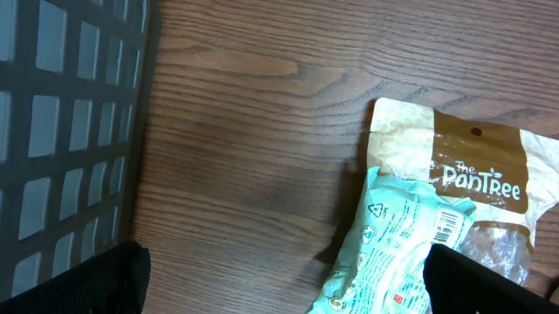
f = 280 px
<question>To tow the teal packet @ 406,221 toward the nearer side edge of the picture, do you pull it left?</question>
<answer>No</answer>
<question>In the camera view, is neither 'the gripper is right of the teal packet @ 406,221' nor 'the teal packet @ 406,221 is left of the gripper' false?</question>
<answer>No</answer>
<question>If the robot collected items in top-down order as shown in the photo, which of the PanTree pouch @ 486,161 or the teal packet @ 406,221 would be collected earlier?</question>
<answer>The PanTree pouch</answer>
